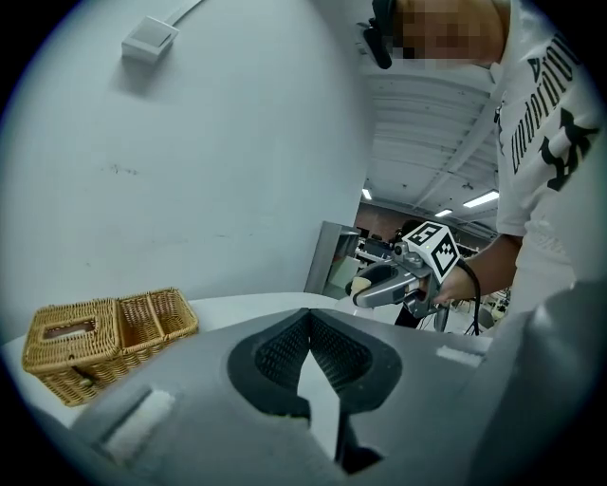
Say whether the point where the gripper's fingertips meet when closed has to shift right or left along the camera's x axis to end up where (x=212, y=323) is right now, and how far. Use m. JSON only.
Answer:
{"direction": "left", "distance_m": 0.238}

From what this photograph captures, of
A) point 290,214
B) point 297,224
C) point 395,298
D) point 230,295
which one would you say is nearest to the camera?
point 395,298

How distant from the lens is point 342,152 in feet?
3.052

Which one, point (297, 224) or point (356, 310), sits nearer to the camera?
point (356, 310)

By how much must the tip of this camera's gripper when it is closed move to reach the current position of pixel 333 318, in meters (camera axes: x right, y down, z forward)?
(0.012, 0.001, -0.017)

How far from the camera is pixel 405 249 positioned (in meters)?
0.225

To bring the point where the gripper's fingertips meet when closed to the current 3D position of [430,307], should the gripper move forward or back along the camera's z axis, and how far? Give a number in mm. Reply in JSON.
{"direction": "forward", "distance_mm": 84}

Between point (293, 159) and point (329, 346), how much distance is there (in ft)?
2.062

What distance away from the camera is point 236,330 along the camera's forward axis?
7.0 centimetres

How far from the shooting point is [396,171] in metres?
2.860

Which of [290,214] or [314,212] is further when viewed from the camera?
[314,212]

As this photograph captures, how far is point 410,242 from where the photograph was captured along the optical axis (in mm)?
220

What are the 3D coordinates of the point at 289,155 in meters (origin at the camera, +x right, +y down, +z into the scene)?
(-0.061, -0.344, 0.525)

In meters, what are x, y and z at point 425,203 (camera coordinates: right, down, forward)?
(3.846, -1.192, 3.727)

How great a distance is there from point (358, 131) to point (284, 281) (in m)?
1.417

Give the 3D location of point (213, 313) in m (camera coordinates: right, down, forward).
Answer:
(-0.244, 0.196, 0.323)

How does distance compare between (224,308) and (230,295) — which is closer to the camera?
(224,308)

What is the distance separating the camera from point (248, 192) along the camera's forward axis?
0.431 meters

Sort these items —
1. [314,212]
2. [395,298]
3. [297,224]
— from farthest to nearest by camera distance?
[314,212] → [297,224] → [395,298]

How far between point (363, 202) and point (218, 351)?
539.0cm

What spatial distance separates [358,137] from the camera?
43.54 inches

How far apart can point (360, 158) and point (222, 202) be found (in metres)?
1.486

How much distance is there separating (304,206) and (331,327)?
69.7 centimetres

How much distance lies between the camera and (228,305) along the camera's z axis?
37.5cm

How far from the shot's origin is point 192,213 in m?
0.304

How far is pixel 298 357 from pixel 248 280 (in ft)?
1.723

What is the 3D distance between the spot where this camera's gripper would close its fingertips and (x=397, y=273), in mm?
175
